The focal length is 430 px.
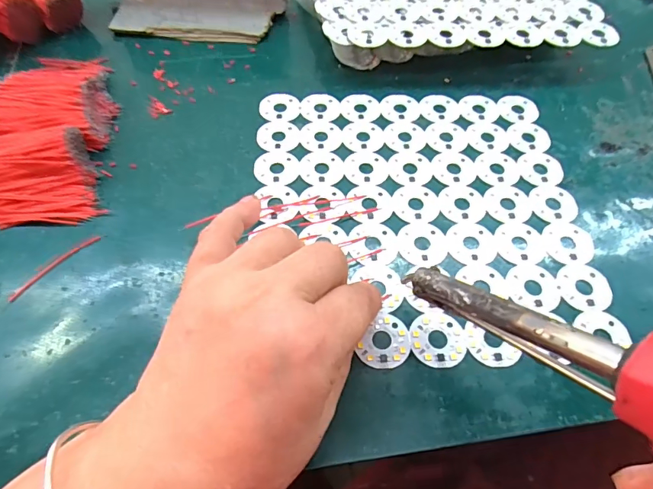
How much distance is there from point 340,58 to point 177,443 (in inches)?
12.26

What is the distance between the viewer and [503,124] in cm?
32.9

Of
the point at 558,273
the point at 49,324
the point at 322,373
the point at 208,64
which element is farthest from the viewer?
the point at 208,64

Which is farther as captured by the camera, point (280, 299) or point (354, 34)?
point (354, 34)

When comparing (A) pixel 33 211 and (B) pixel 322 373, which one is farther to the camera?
(A) pixel 33 211

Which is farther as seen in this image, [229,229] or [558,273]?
[558,273]

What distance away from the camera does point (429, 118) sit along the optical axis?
33.0cm

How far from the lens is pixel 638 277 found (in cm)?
26.1

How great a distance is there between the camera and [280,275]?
0.572ft

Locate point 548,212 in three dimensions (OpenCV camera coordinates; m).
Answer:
(0.146, -0.021, 0.284)

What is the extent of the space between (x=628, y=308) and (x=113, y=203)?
31.9 centimetres

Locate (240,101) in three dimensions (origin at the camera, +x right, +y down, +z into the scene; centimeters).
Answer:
(-6.6, -11.0, 33.4)

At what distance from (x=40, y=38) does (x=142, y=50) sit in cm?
8.3

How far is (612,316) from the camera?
24.6 cm

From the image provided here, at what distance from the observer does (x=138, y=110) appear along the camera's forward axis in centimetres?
32.7

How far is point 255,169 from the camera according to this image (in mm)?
297

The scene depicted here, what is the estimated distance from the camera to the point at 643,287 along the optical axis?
10.10 inches

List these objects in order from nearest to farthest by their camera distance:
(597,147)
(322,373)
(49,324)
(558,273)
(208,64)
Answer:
(322,373)
(49,324)
(558,273)
(597,147)
(208,64)

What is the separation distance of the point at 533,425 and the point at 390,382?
2.85 inches

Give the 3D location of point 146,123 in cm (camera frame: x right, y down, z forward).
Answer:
(-13.3, -9.0, 32.1)

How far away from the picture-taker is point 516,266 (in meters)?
0.262

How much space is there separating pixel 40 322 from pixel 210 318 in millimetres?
133

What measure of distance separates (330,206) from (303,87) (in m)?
0.121
